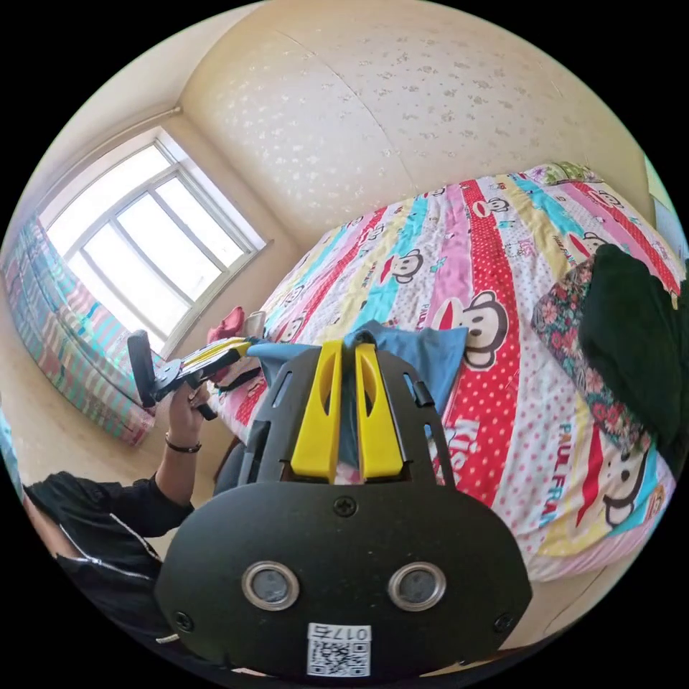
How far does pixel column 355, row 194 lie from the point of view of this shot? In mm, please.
It's roughly 1326 mm from the lens.
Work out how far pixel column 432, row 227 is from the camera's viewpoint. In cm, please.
Estimated at 74.8 cm.
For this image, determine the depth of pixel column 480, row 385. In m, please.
Roughly 0.295 m.
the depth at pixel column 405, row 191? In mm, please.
About 1162 mm from the camera.
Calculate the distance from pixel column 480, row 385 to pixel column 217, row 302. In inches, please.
70.2 in or so.
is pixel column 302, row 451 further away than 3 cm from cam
Yep
